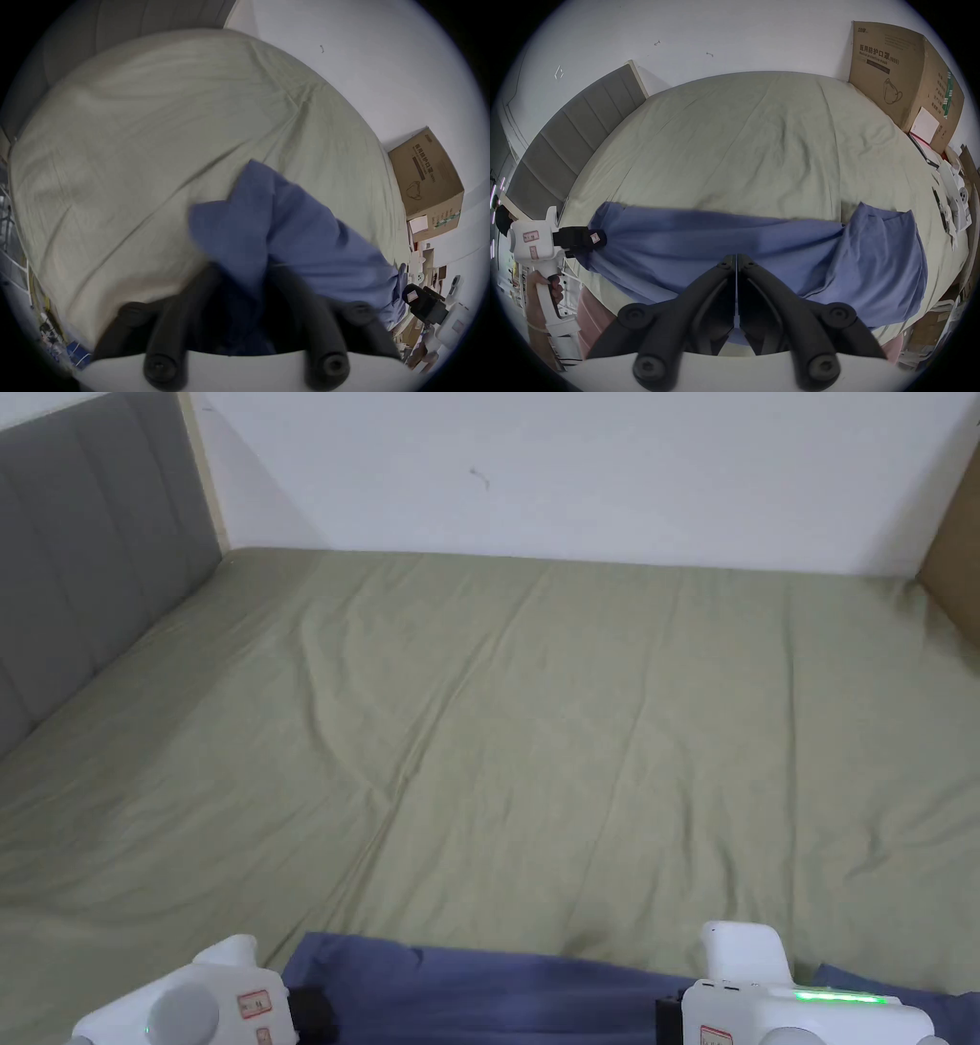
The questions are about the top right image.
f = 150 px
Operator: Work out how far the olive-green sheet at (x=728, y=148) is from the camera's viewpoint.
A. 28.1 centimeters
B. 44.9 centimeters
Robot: A.
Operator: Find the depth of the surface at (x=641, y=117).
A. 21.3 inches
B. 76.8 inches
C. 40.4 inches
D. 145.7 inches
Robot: A.
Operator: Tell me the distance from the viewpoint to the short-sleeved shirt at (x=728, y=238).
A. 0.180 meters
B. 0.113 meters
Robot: A.
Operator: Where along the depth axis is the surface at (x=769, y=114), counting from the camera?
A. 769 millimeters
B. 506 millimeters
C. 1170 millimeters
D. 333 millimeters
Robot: D.
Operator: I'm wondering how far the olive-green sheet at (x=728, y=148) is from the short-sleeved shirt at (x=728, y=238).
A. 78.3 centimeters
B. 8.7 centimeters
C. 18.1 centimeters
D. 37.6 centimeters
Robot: C.
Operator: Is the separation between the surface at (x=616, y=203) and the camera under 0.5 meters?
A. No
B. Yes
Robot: B.
